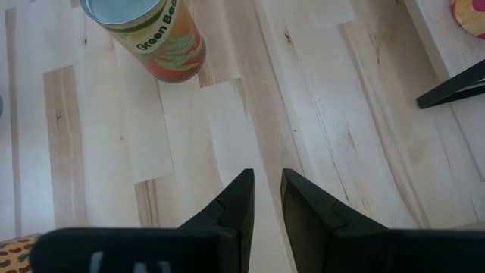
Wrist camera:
How far left or right should I steer the arm to line up with the orange patterned can at (150,25), in inches?
left 3.1 in
In the approach direction, what's the distance between the fingertips and the orange patterned can at (150,25), in inches?
3.8 in
To line the tool tip up with the orange patterned can at (150,25), do you move up or down in the image?
up
